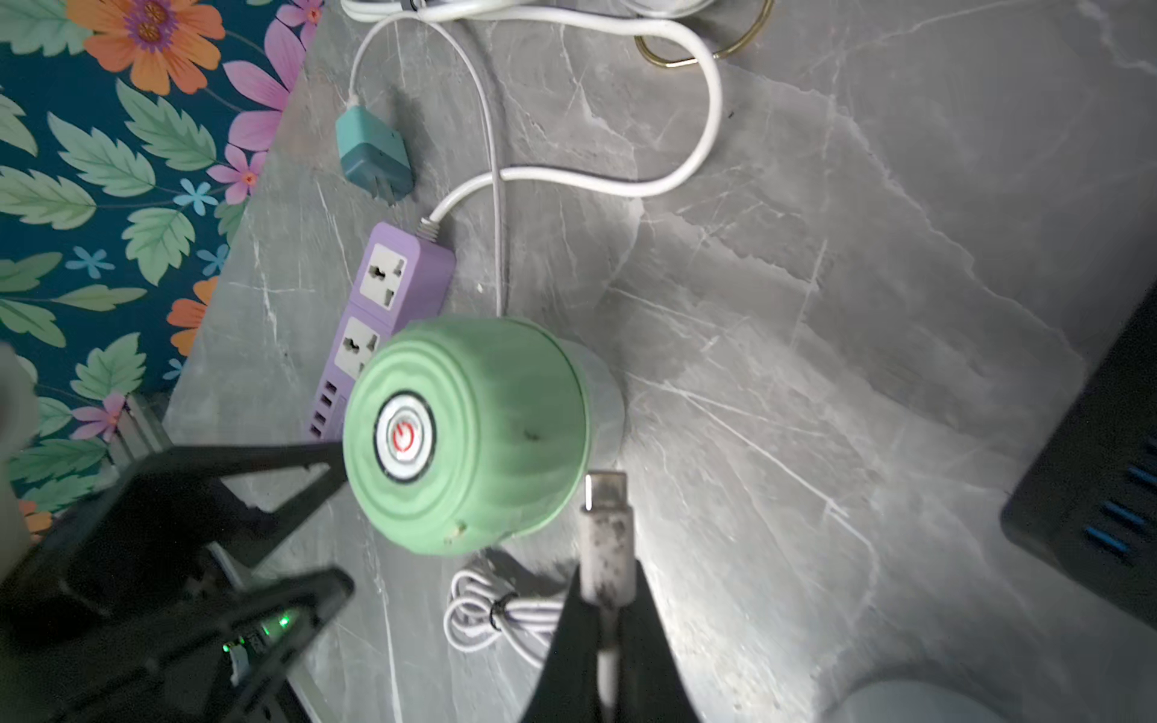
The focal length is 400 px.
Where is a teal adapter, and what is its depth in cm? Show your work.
Pixel: (371, 149)
Endpoints: (353, 183), (393, 129)
Span in pixels = sqrt((393 - 353)^2 + (183 - 129)^2) = 67 px
Actual span: about 5.0 cm
Depth = focal length * actual span / span in pixels = 400 * 5.0 / 67 = 29.9 cm
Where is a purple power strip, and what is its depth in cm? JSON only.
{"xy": [407, 267], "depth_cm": 25.9}
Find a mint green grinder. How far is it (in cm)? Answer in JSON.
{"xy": [472, 432], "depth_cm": 12.9}
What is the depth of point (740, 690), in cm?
19.2
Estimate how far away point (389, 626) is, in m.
0.281
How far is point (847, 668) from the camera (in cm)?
17.6
